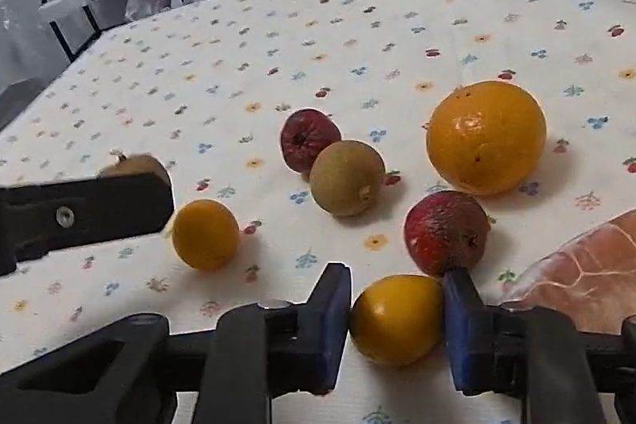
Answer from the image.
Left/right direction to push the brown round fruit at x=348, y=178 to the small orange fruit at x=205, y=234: left.
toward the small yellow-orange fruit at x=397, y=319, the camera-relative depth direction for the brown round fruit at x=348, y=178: closer
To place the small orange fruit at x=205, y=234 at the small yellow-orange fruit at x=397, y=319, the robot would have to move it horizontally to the right in the image.
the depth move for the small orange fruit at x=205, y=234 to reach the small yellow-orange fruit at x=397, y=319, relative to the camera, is closer
